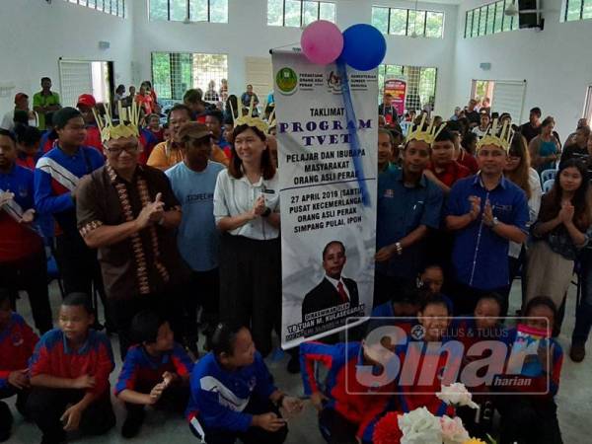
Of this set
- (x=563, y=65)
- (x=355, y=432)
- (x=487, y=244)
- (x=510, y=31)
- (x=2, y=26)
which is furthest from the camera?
(x=510, y=31)

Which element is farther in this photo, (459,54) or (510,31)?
(459,54)

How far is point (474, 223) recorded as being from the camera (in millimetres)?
2633

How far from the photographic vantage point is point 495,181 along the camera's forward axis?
2594mm

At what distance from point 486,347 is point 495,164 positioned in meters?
0.92

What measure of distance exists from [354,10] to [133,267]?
1421 cm

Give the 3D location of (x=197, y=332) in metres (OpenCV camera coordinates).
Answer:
(-0.61, 0.69, 3.13)

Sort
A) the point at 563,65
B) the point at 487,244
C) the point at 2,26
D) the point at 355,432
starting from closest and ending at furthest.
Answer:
the point at 355,432 < the point at 487,244 < the point at 2,26 < the point at 563,65

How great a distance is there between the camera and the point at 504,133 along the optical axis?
260 cm

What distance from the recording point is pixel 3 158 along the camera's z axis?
265cm

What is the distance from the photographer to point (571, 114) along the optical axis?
9039 millimetres

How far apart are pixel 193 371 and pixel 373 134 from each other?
4.54ft

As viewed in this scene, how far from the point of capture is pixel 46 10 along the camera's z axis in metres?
8.09

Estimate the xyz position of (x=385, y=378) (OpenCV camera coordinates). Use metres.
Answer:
(0.38, 0.66, 2.10)

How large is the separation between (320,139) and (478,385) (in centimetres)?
137

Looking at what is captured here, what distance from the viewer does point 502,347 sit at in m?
2.43

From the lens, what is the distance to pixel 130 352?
7.77ft

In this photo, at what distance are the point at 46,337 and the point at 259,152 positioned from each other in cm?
129

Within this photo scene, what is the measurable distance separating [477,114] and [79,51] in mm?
7918

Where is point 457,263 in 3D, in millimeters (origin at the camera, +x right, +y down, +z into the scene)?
(879, 229, 2725)

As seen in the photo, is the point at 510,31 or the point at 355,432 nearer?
the point at 355,432

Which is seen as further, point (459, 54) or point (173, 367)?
point (459, 54)

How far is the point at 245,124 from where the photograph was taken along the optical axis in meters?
2.34
